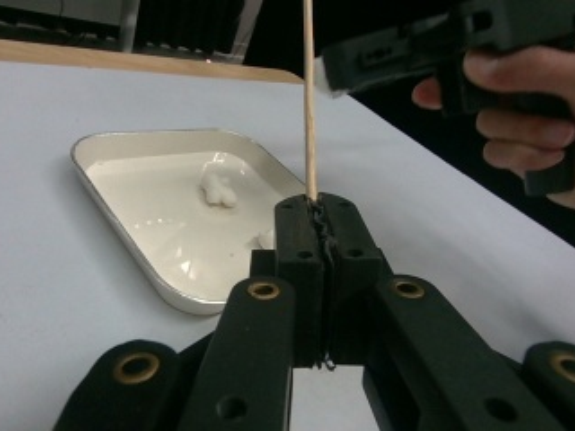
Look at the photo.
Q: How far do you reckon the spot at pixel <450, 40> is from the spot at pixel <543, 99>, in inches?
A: 2.5
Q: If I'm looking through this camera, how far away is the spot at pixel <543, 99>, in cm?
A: 20.2
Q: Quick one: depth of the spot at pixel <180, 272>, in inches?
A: 8.2
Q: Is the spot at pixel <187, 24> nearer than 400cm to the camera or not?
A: yes
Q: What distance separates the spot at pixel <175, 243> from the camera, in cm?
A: 22.4
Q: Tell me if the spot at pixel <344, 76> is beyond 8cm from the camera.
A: yes
